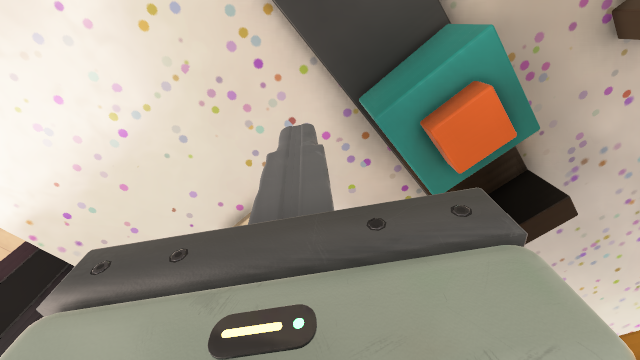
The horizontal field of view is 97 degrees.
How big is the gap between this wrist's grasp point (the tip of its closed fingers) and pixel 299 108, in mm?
98

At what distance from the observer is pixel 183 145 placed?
11.05 inches

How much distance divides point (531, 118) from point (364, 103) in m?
0.120

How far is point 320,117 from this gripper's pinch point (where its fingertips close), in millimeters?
101

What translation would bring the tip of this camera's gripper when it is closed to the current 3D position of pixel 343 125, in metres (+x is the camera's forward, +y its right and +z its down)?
(0.099, 0.036, -0.030)

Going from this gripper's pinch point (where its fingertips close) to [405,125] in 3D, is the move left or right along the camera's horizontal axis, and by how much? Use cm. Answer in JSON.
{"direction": "right", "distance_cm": 7.3}

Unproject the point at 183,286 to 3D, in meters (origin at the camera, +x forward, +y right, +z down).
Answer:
(0.062, -0.030, 0.024)

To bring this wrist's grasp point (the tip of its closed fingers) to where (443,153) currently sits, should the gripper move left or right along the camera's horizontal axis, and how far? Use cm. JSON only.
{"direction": "right", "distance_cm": 9.9}

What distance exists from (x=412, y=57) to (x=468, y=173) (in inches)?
4.01

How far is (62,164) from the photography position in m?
0.282

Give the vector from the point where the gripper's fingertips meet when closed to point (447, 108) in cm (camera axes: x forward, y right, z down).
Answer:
(0.2, 9.6, -2.3)

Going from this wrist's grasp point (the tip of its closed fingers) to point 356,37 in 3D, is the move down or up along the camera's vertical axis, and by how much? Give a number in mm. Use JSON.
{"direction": "up", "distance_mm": 92}

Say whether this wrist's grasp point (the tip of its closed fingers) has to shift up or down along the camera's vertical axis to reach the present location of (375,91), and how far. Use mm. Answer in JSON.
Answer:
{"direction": "up", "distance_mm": 47}

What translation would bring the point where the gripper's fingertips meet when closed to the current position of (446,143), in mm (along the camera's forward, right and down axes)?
(3, 96, 0)

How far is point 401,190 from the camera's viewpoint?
325 millimetres

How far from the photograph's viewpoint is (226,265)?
6.6 centimetres

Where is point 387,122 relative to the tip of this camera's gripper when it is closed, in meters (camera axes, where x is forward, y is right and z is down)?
(0.013, 0.060, -0.016)

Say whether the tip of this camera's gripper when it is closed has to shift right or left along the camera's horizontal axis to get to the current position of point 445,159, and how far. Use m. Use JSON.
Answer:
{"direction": "right", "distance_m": 0.106}

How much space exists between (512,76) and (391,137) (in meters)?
0.087

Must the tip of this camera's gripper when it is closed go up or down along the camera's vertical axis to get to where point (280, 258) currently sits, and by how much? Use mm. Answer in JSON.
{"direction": "down", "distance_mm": 42}
